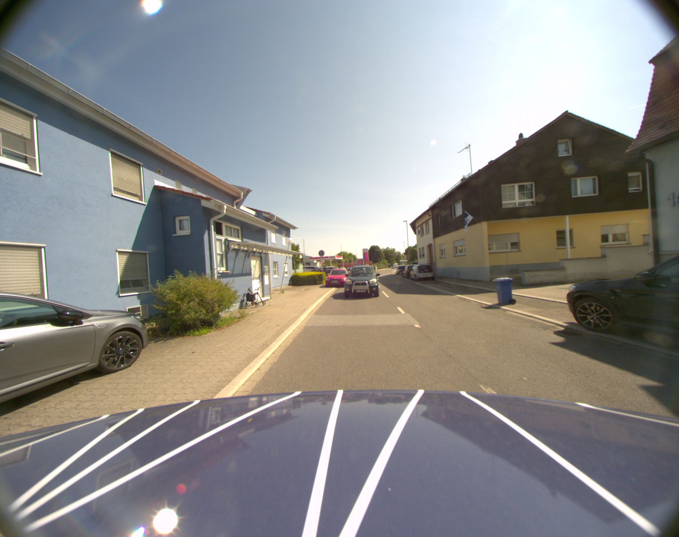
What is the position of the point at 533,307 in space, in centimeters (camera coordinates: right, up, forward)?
(670, -125, 828)

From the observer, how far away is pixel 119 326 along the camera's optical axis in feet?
12.8

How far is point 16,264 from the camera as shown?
185 inches

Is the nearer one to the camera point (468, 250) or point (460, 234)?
point (468, 250)

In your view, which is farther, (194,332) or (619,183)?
(619,183)

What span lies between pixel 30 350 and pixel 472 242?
20.6 m

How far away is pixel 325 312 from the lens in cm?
919

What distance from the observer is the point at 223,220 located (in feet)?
29.6

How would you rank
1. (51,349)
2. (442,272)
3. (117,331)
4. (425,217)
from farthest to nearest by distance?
(425,217), (442,272), (117,331), (51,349)

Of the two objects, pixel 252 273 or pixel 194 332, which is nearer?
pixel 194 332

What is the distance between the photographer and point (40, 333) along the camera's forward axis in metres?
3.09

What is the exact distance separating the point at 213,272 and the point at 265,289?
432 cm

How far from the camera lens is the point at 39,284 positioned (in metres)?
4.99

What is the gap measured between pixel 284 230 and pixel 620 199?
23.9m

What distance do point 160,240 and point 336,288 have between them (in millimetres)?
12428

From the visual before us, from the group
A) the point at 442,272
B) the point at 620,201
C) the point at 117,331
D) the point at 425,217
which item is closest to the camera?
the point at 117,331

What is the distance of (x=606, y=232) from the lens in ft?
53.2

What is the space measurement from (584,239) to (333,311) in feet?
61.9

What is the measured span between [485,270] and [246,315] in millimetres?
15520

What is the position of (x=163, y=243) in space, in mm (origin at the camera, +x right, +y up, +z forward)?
(-5900, 915, 7922)

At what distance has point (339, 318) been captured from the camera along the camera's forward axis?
26.2 feet

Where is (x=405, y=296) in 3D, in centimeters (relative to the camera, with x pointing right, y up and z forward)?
(344, -137, 1279)

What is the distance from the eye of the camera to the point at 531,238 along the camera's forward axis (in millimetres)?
17179
